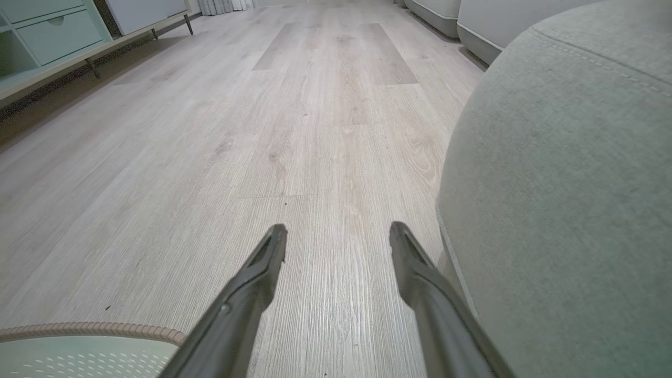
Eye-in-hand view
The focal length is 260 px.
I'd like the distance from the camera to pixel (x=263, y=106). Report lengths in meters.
0.973 m.
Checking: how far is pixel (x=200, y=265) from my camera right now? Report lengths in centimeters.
47.4 cm.
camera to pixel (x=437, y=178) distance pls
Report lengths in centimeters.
59.5 cm.
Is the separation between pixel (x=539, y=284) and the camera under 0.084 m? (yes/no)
No.
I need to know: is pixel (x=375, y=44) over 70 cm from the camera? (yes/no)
Yes.
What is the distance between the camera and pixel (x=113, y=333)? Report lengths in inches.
9.8 in.
